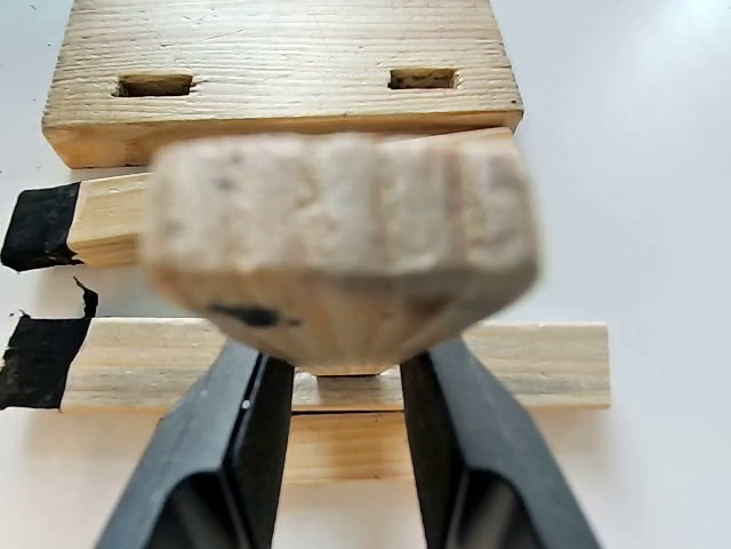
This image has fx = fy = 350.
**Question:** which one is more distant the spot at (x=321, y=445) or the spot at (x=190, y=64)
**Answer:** the spot at (x=190, y=64)

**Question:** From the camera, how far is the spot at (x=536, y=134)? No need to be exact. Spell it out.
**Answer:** one hundred sixty-four millimetres

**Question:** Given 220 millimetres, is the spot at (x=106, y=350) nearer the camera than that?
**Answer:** yes

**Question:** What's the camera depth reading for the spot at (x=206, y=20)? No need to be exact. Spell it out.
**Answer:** one hundred fifty-three millimetres

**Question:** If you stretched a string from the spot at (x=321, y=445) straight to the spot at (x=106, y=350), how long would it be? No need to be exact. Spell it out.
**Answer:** eighty-two millimetres

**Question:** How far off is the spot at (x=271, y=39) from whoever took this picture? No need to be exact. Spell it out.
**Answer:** one hundred fifty-one millimetres

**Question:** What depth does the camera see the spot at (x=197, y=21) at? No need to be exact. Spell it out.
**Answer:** one hundred fifty-three millimetres

